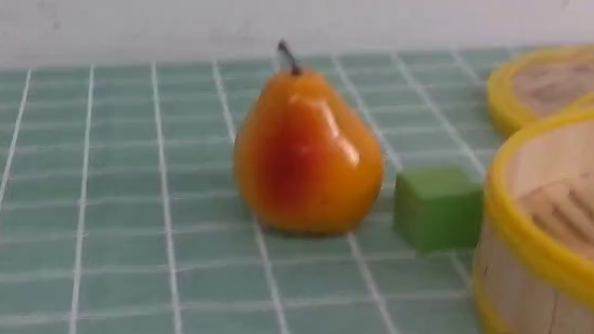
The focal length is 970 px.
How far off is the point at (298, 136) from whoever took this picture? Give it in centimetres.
roughly 48.2 centimetres

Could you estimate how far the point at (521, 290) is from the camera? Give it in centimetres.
roughly 40.2 centimetres

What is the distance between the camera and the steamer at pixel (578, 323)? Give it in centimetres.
roughly 37.8 centimetres

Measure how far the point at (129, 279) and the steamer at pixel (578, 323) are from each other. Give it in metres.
roughly 0.211 metres

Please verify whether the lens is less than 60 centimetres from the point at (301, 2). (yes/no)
no

